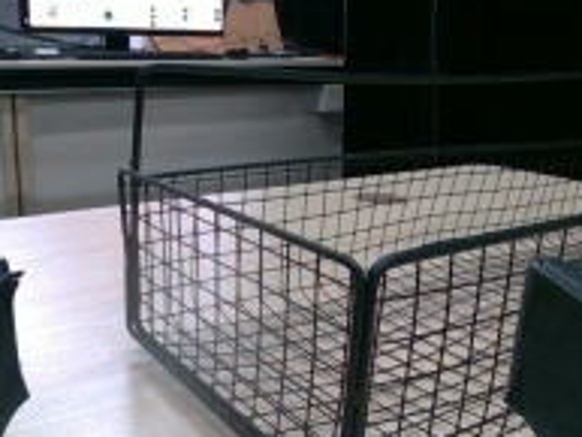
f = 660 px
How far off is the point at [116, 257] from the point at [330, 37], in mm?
~1118 mm.
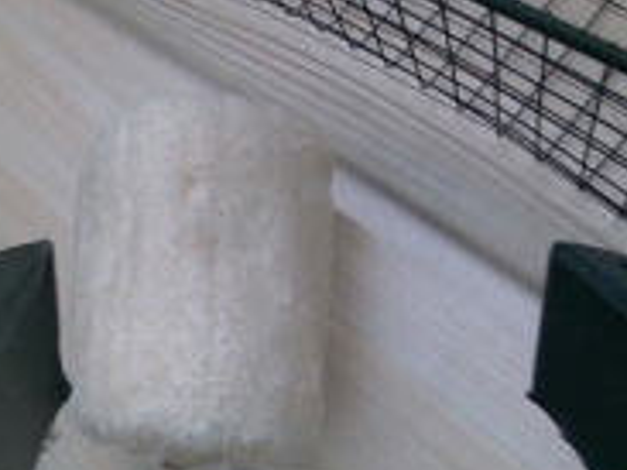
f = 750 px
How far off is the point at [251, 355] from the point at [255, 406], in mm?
~11 mm.
